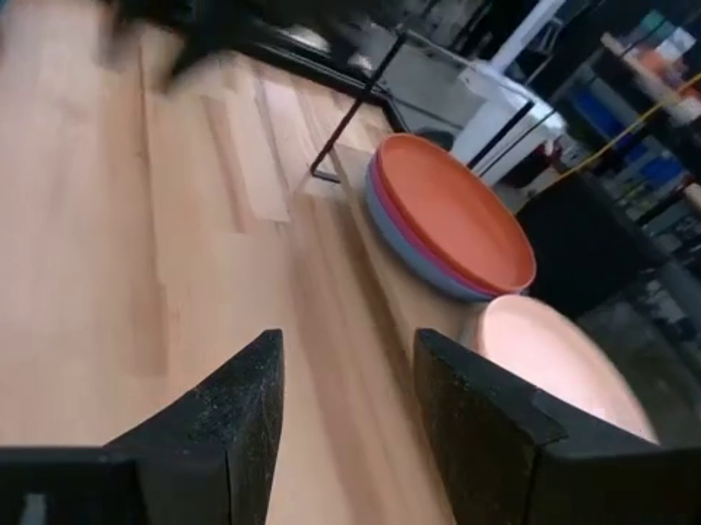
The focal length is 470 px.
Estimate the real-world distance between the surface at 88,419 and the surface at 593,89. -> 14 feet
Which has more distance from the camera: the surface at 88,419 or the surface at 593,89? -> the surface at 593,89
In this picture, how far from the camera is the surface at 598,76? -> 12 feet
